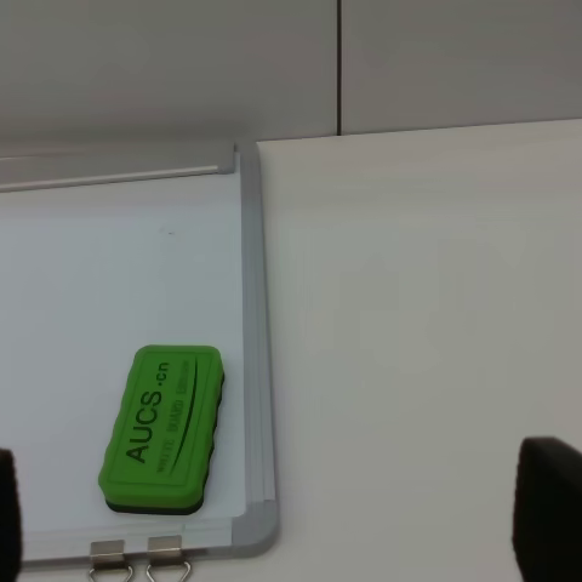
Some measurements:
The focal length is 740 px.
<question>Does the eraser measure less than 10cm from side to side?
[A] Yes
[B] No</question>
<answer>A</answer>
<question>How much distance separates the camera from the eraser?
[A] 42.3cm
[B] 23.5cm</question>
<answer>A</answer>
